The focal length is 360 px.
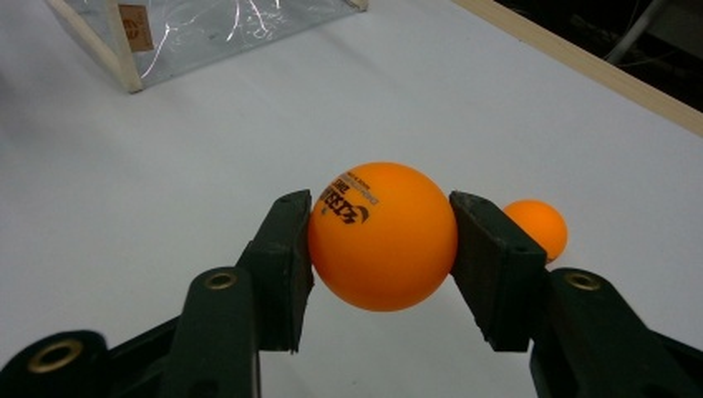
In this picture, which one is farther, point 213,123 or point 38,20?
point 38,20

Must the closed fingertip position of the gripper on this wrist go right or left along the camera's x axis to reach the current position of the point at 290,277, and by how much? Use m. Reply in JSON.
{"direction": "left", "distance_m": 0.020}

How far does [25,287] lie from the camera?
183mm

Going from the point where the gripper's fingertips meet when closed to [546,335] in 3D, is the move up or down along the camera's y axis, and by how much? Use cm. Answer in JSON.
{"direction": "down", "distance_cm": 1.9}

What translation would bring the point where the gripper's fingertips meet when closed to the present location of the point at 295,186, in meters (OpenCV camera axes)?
(-0.045, -0.014, 0.127)

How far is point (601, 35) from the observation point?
1.63 m

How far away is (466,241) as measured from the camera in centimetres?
8.3

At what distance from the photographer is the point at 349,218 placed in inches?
2.99

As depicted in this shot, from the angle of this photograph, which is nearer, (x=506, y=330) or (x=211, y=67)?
(x=506, y=330)

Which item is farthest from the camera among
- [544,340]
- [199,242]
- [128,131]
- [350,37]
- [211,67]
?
[350,37]

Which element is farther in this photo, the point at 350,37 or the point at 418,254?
the point at 350,37

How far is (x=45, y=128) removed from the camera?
0.803 feet

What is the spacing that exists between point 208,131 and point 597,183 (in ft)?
0.96

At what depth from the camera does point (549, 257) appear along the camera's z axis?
0.20m

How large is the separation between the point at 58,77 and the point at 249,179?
0.18m

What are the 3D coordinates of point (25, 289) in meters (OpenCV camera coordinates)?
(-0.166, 0.047, 0.183)

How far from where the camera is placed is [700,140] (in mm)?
313

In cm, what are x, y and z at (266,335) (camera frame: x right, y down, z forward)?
(-1.7, 2.7, 7.1)

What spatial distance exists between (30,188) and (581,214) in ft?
1.18

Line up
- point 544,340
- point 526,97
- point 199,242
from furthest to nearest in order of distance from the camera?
1. point 526,97
2. point 199,242
3. point 544,340

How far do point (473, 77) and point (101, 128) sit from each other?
307 millimetres

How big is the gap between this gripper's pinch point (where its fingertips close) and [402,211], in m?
0.04

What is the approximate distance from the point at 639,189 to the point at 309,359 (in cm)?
27.1

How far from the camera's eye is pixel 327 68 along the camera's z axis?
1.041 ft

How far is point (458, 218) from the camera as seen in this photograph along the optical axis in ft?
0.28

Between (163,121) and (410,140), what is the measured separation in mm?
183

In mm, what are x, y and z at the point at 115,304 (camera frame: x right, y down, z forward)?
(-121, 54, 184)
